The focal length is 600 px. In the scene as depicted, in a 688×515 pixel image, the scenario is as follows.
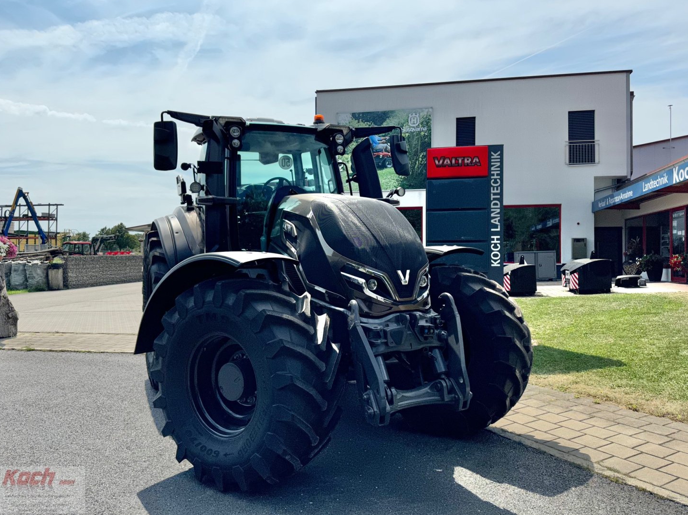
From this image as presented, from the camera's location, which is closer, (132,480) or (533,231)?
(132,480)

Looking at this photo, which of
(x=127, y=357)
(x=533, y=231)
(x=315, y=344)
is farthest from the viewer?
(x=533, y=231)

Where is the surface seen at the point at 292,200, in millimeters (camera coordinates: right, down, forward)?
(-371, -412, 4326)

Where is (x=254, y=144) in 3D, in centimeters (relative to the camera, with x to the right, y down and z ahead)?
(-76, -97, 506)

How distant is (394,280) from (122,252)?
3167 cm

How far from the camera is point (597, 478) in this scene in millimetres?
3790

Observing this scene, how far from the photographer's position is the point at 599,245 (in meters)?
29.3

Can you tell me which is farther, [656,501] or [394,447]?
[394,447]

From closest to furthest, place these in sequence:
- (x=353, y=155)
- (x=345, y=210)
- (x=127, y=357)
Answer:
(x=345, y=210), (x=353, y=155), (x=127, y=357)

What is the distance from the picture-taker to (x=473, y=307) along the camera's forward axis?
13.8 ft

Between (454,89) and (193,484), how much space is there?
2771 centimetres

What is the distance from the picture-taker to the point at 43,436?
4723mm

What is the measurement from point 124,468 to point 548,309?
10971mm

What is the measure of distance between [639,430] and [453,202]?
5.25 meters

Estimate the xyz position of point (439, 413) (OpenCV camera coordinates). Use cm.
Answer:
(73, 118, 451)

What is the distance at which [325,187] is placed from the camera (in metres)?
5.27

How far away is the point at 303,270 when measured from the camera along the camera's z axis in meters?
3.93

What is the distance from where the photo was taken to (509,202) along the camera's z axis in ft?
92.8

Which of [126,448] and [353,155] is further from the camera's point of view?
[353,155]

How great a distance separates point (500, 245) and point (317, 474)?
663 centimetres

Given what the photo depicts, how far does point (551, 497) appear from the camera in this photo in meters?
3.51

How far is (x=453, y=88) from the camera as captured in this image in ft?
94.9

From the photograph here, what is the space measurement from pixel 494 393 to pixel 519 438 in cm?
68
